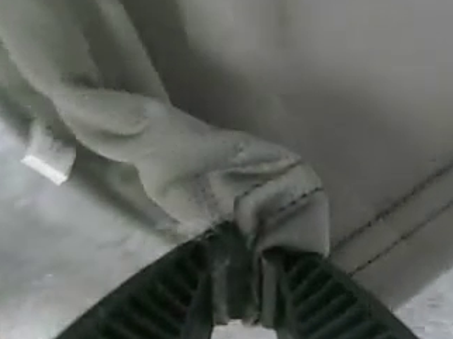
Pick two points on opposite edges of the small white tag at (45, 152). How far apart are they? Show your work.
Real span: about 1.6 cm
Opposite edges: (28, 142), (70, 167)
Span in pixels = sqrt((70 - 28)^2 + (167 - 142)^2) = 49 px
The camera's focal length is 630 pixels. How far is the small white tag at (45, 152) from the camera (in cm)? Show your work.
Depth = focal length * real span / span in pixels = 630 * 1.6 / 49 = 20.6 cm
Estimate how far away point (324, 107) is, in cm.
17.8
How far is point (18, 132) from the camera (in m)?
0.21
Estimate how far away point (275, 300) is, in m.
0.12
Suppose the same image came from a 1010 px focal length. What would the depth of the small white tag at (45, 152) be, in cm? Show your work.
Depth = focal length * real span / span in pixels = 1010 * 1.6 / 49 = 33.0 cm
